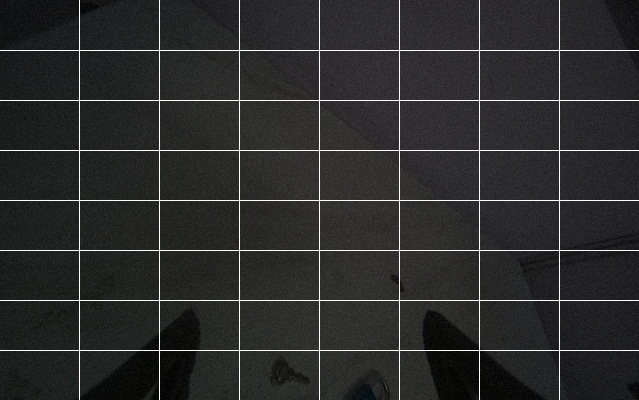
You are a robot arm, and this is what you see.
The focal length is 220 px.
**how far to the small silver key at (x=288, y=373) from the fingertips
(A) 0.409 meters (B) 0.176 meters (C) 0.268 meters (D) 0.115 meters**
(B)

